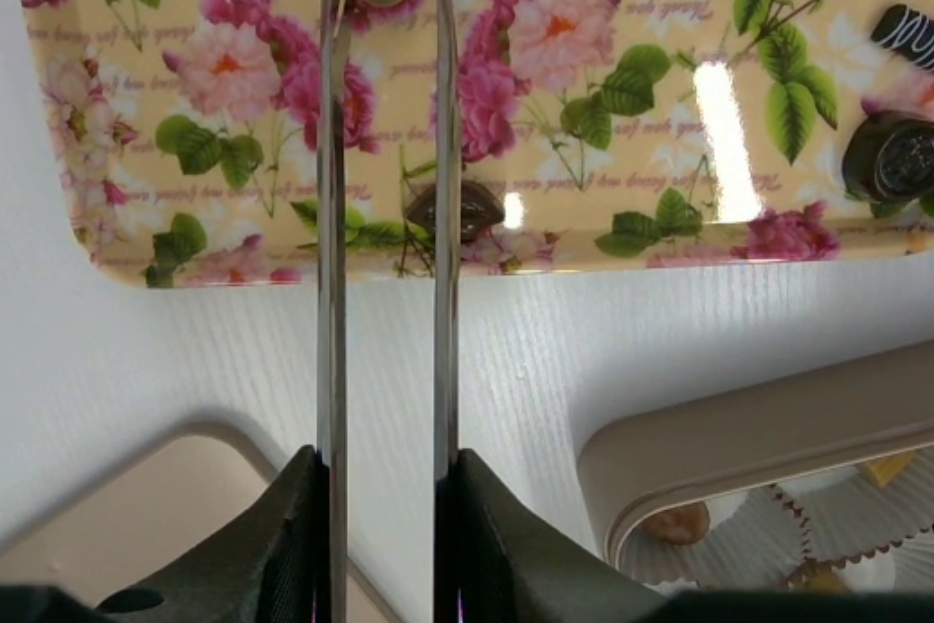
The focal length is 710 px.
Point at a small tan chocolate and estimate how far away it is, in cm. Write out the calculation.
Location: (682, 524)
Opposite edges: (654, 534), (708, 518)
Span in pixels = sqrt((708 - 654)**2 + (534 - 518)**2) = 56 px
Physical span ~ 2.0 cm
Depth = focal length * physical span / span in pixels = 710 * 2.0 / 56 = 25.4 cm
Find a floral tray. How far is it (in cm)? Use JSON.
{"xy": [666, 98], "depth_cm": 22.3}
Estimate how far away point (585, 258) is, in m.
0.23
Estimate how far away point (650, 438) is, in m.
0.25
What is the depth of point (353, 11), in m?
0.22
